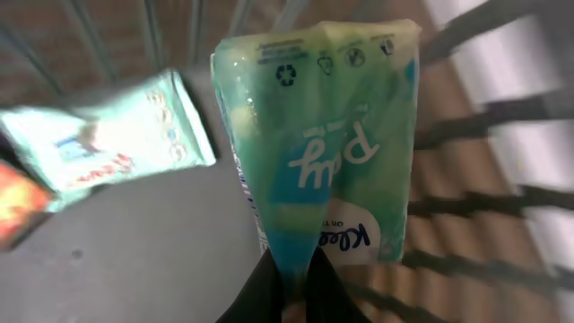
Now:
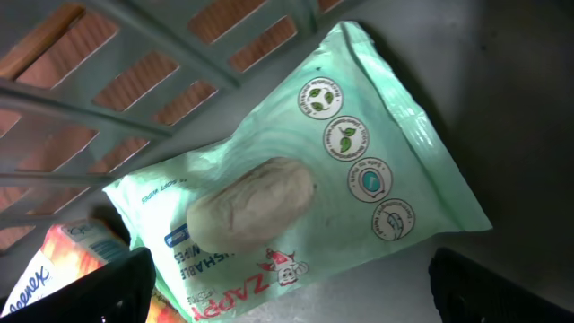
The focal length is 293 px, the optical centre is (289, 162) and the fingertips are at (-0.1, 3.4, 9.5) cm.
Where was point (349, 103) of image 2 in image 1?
[168, 102]
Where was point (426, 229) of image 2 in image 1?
[191, 159]
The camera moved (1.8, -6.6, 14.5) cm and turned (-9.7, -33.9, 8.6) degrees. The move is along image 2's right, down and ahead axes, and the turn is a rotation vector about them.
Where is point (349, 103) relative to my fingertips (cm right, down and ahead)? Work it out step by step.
In image 1: (168, 102)
Lens distortion: small
Corrected for the turn = (168, 102) rotated by (9.7, 33.9, -8.6) degrees = (336, 58)
Parallax in y = 58 − 103 = -45 px
Pixels from centre = 58 − 162 = -104 px
Depth = (focal length × move down − pixels from centre × move ahead) ÷ parallax = (293 × (-6.6) − (-104) × 14.5) ÷ (-45) = (-1933.8 − (-1508)) ÷ (-45) = -425.8 ÷ (-45) = 9.5 cm
Right of the camera = (x − centre x) × depth ÷ focal length = (349 − 289) × 9.5 ÷ 293 = 1.9 cm
Down from the camera = (y − centre y) × depth ÷ focal length = (103 − 162) × 9.5 ÷ 293 = -1.9 cm
Offset = (right, down, depth) − fingertips = (1.9, -1.9, 9.5) − (-0.1, 3.4, 9.5) = (2.0, -5.3, 0.0) cm
Is that point where the fingertips would close? no
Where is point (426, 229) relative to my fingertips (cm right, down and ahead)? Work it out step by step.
In image 1: (191, 159)
Lens distortion: small
Corrected for the turn = (191, 159) rotated by (9.7, 33.9, -8.6) degrees = (366, 109)
Parallax in y = 109 − 229 = -120 px
Pixels from centre = 109 − 162 = -53 px
Depth = (focal length × move down − pixels from centre × move ahead) ÷ parallax = (293 × (-6.6) − (-53) × 14.5) ÷ (-120) = (-1933.8 − (-768.5)) ÷ (-120) = -1165.3 ÷ (-120) = 9.7 cm
Right of the camera = (x − centre x) × depth ÷ focal length = (426 − 289) × 9.7 ÷ 293 = 4.5 cm
Down from the camera = (y − centre y) × depth ÷ focal length = (229 − 162) × 9.7 ÷ 293 = 2.2 cm
Offset = (right, down, depth) − fingertips = (4.5, 2.2, 9.7) − (-0.1, 3.4, 9.5) = (4.6, -1.2, 0.2) cm
Is that point where the fingertips would close? maybe
